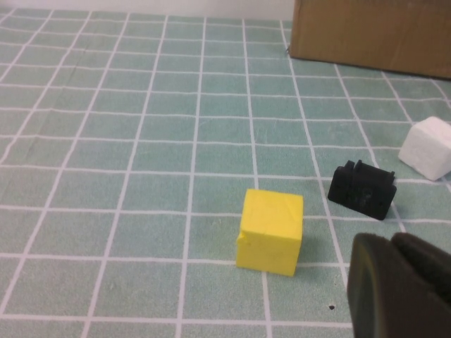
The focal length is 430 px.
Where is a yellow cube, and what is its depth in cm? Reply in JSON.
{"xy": [269, 232], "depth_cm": 23.7}
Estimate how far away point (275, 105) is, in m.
0.403
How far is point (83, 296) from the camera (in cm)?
24.2
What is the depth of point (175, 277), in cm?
25.4
